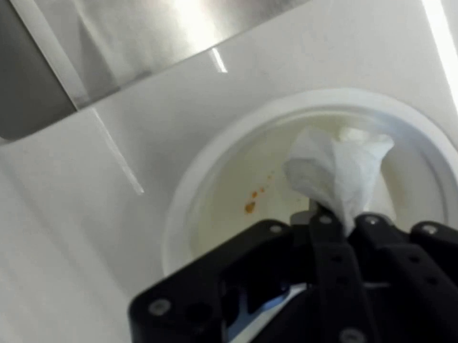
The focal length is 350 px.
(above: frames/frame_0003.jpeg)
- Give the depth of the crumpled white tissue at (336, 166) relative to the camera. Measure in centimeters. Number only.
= 13.8
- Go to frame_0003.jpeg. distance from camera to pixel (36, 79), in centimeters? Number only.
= 35.2
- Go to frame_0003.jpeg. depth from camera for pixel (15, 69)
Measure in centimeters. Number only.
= 32.9
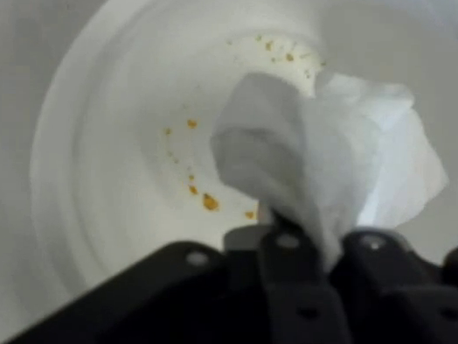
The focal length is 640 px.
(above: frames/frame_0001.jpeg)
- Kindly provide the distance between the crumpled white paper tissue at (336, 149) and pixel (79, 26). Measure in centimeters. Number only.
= 12.0
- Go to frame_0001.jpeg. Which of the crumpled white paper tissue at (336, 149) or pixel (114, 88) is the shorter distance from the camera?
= crumpled white paper tissue at (336, 149)
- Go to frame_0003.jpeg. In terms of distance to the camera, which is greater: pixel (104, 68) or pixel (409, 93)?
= pixel (104, 68)
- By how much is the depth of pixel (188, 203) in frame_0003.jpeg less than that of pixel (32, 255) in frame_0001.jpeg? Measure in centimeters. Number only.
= 4.8
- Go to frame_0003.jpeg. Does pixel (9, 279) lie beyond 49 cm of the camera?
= Nope.
